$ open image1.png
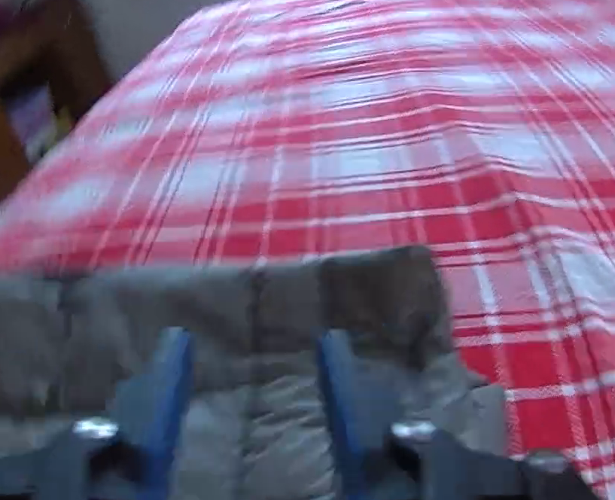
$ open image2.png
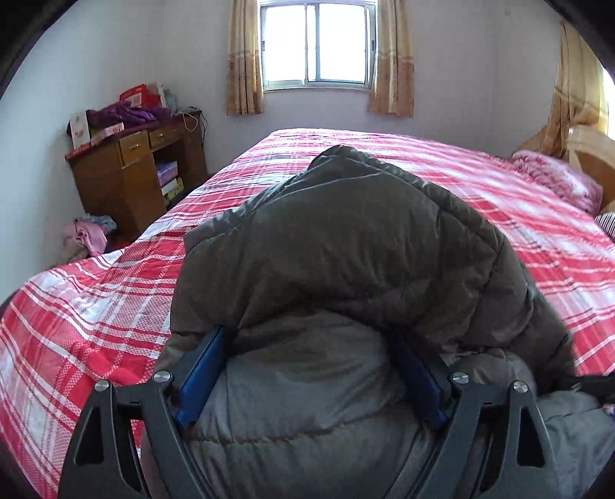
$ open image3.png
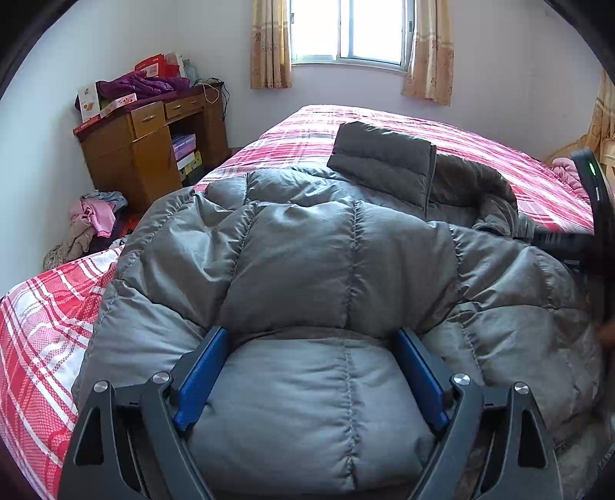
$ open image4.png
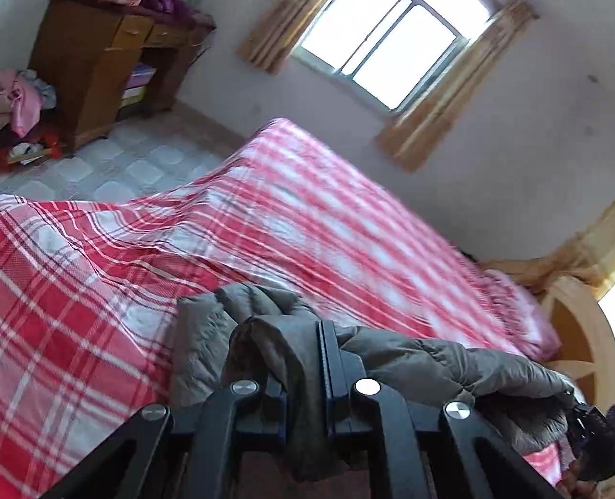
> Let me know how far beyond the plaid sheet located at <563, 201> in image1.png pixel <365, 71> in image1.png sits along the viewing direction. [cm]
27.1 cm
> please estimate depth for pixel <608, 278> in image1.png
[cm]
28.0 cm
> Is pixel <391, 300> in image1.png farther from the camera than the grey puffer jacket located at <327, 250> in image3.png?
Yes
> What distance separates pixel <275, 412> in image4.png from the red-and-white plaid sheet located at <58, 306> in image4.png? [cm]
25.2 cm
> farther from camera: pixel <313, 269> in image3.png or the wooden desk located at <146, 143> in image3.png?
The wooden desk located at <146, 143> in image3.png
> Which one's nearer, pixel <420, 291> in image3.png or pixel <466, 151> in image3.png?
Pixel <420, 291> in image3.png
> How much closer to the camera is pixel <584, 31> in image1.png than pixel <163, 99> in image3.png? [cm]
33.3 cm
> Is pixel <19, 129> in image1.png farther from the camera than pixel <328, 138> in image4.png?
No
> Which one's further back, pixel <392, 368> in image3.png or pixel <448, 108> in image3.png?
Pixel <448, 108> in image3.png
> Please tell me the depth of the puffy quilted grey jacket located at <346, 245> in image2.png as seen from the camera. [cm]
10.8 cm
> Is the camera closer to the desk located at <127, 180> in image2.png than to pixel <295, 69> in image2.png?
Yes
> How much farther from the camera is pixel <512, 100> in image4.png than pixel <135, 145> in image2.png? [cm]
79.5 cm
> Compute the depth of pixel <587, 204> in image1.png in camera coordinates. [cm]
33.6 cm
